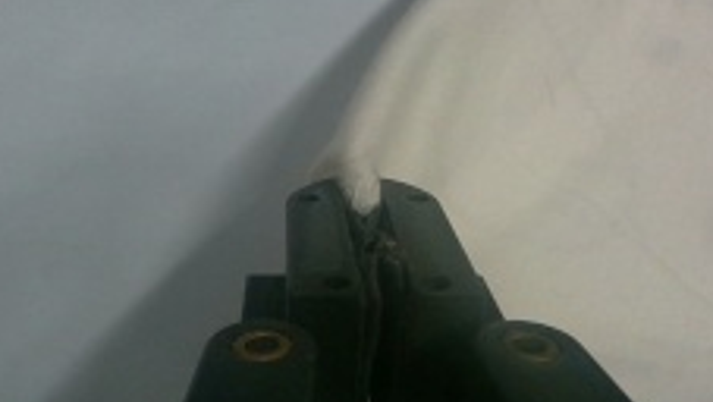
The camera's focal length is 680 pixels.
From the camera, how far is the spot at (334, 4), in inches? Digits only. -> 6.6
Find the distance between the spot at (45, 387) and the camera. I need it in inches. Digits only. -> 4.4
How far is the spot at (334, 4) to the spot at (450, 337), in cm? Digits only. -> 11.1
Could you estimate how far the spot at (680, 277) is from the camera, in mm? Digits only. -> 165
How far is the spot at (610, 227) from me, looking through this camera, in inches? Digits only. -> 6.5
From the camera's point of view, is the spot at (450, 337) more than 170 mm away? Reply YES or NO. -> NO
